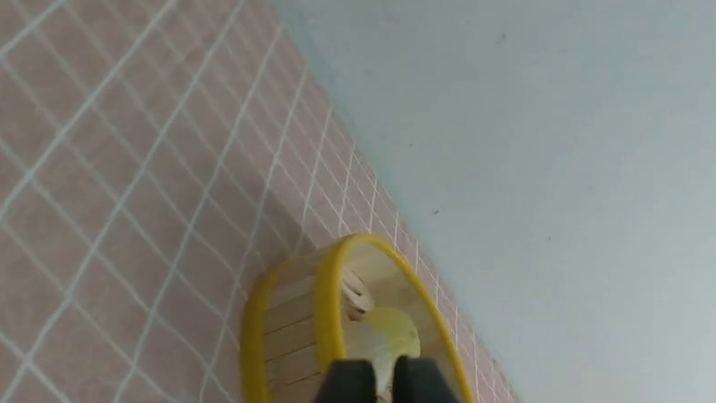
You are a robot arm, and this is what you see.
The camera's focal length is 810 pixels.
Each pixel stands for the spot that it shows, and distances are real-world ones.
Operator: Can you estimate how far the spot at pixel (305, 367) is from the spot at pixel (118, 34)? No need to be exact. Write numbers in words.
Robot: Twenty-four centimetres
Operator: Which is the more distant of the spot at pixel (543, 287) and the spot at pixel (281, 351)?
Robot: The spot at pixel (543, 287)
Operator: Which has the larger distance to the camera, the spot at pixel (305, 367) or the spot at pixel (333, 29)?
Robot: The spot at pixel (333, 29)
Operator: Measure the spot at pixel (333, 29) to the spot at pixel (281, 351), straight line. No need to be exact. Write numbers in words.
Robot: Thirty-eight centimetres
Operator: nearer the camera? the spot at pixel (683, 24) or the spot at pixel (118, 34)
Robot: The spot at pixel (118, 34)
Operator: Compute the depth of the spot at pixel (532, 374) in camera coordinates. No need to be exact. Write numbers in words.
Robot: One hundred four centimetres
